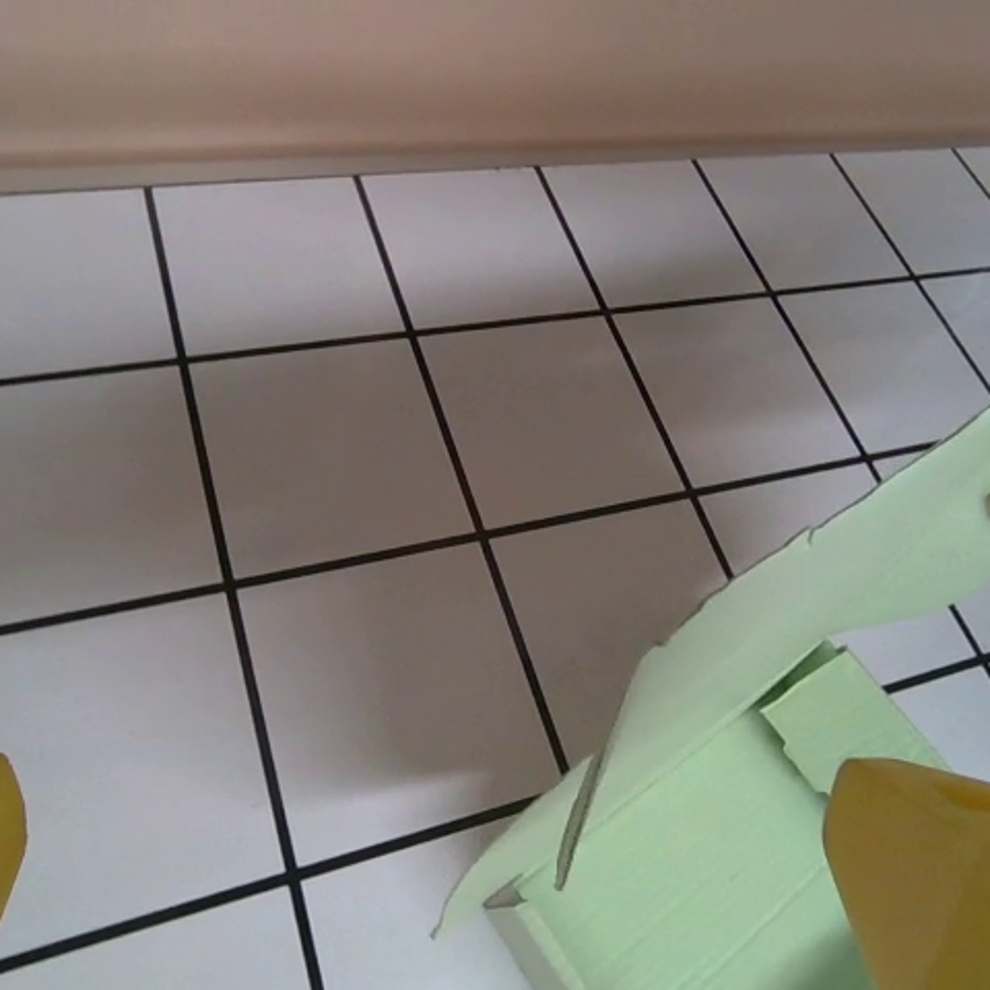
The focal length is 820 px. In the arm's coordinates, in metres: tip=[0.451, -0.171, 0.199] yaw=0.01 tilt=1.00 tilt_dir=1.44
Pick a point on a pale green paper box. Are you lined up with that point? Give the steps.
Pale green paper box: at (667, 871)
Spot straight below the gripper: (290, 900)
Offset right in the image: about 0.129 m
Offset up in the image: about 0.012 m
Image right, in the arm's axes = (cos(yaw), sin(yaw)) = (cos(0.01), sin(0.01)) = (1.000, 0.010)
Image up, in the arm's axes = (-sin(yaw), cos(yaw)) = (-0.010, 1.000)
Move = offset right * image right + offset up * image up = 0.129 * (1.000, 0.010) + 0.012 * (-0.010, 1.000) = (0.129, 0.013) m
Goal = tip + move = (0.451, -0.171) + (0.129, 0.013) = (0.580, -0.158) m
Length of the move = sqrt(0.129^2 + 0.013^2) = 0.130 m
Lined up (within 0.02 m)? 0.130 >= 0.02, so no
